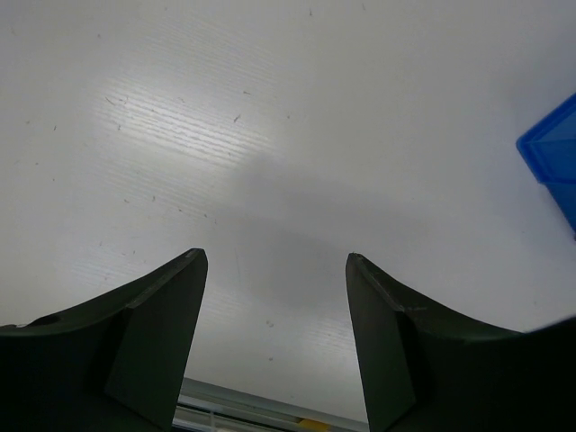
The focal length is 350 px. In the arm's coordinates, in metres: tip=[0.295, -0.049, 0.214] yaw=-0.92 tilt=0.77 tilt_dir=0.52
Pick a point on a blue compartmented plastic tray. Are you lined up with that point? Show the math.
Blue compartmented plastic tray: pixel (546, 148)
Spot straight below the gripper: (256, 211)
Offset right in the picture ≈ 0.275 m
Offset up in the picture ≈ 0.064 m
Picture right, in the arm's axes = (cos(yaw), sin(yaw)) = (cos(-0.92), sin(-0.92)) = (0.606, -0.796)
Picture up, in the arm's axes = (-sin(yaw), cos(yaw)) = (0.796, 0.606)
Move = offset right · picture right + offset up · picture up = 0.275 · (0.606, -0.796) + 0.064 · (0.796, 0.606) = (0.218, -0.180) m
Goal = tip + move = (0.295, -0.049) + (0.218, -0.180) = (0.513, -0.229) m
Length of the move = √(0.218² + (-0.180)²) = 0.283 m
Lined up (within 0.02 m)? 0.283 ≥ 0.02, so no
